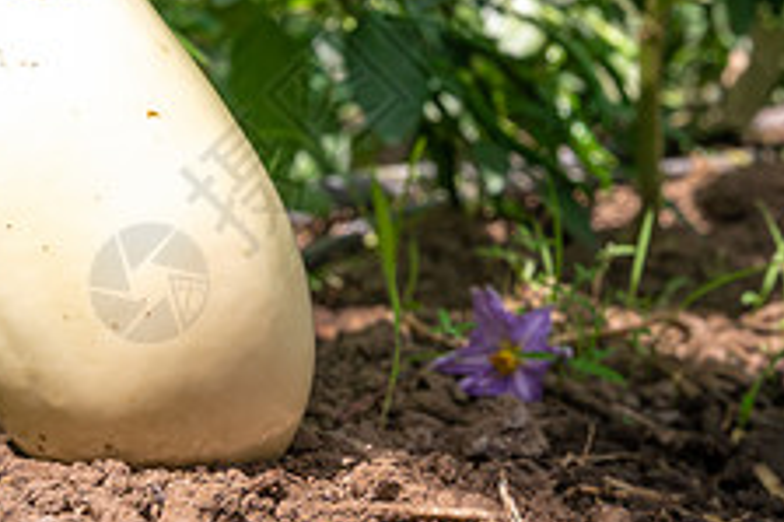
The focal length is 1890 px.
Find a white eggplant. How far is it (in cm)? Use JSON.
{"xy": [103, 225], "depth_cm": 57.0}
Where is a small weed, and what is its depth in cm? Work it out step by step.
Position in the image: (390, 271)
Opposite edges: (386, 422), (418, 145)
Apparent size = √((418 - 386)² + (422 - 145)²) = 279 px
True size ≈ 10.4 cm
Distance from the camera = focal length · true size / apparent size = 1890 · 10.4 / 279 = 70.5 cm
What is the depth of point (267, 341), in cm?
58.5
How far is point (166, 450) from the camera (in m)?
0.585
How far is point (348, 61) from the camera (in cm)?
82.6
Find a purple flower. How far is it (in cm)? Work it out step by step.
Position in the image: (502, 352)
Opposite edges: (442, 373), (551, 327)
Apparent size = √((551 - 442)² + (373 - 327)²) = 118 px
True size ≈ 4.3 cm
Distance from the camera = focal length · true size / apparent size = 1890 · 4.3 / 118 = 68.9 cm
